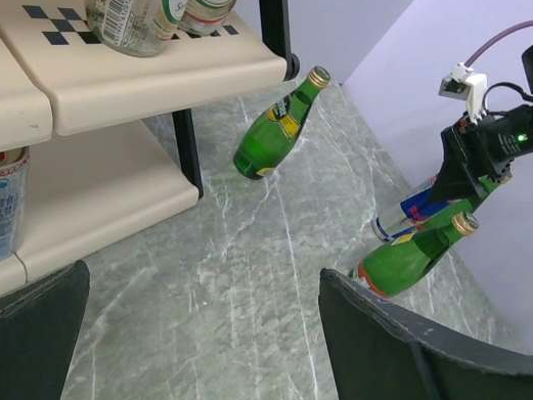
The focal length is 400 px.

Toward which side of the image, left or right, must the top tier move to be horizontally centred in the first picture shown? Right.
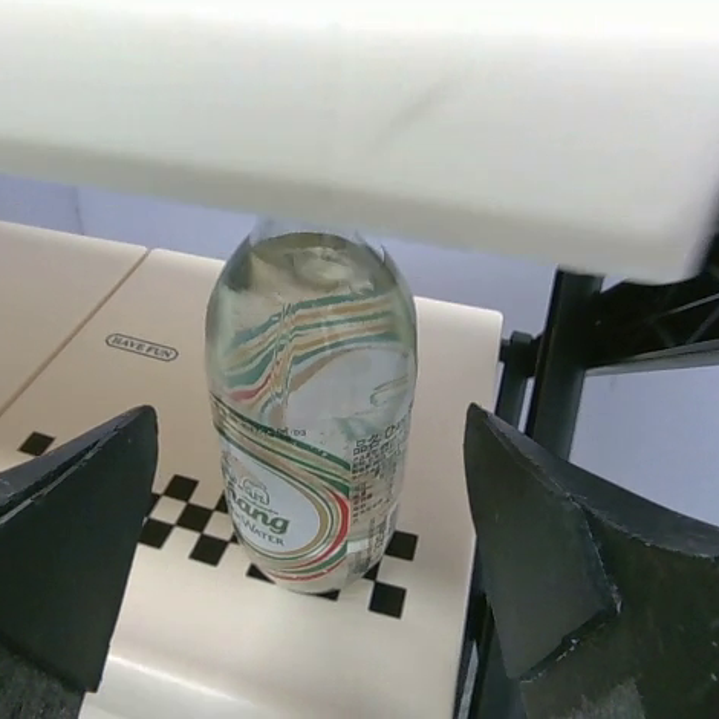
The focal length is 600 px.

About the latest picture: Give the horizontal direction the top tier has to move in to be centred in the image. Left.
